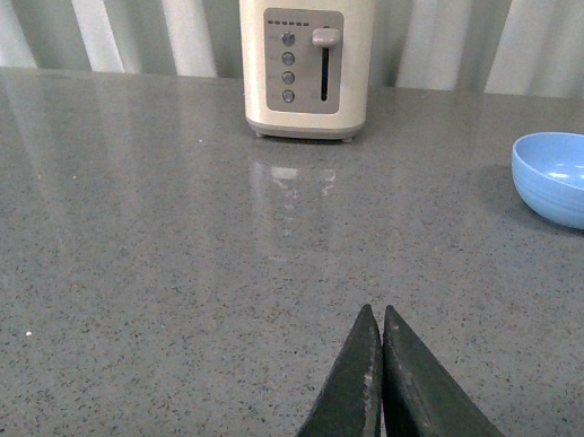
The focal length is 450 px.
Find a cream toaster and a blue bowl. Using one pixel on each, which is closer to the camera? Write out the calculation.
Cream toaster: pixel (305, 14), depth ≈ 46.0 cm
Blue bowl: pixel (574, 189), depth ≈ 35.8 cm
Compare the depths: 35.8 < 46.0
Closer to the camera: blue bowl
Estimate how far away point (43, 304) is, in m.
0.31
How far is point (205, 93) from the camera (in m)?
0.72
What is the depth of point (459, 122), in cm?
65.6
